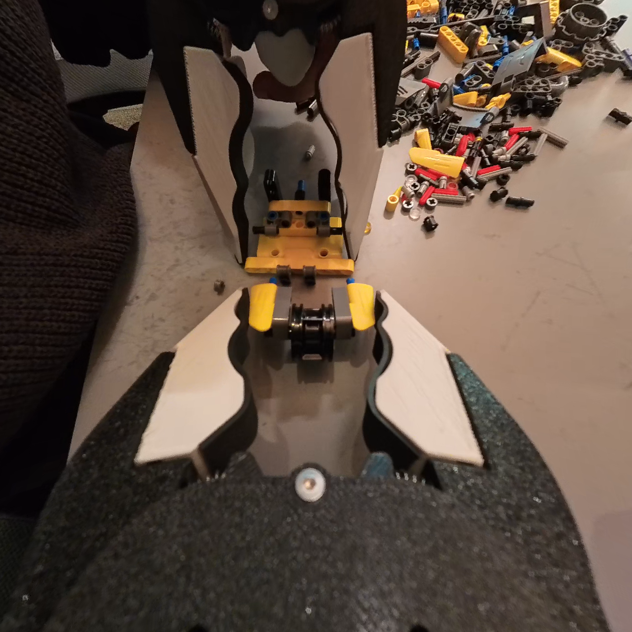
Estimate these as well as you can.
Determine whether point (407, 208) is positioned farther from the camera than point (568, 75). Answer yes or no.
no
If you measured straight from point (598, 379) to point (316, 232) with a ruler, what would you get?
Estimated: 180 mm.
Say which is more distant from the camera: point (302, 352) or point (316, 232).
Probably point (316, 232).
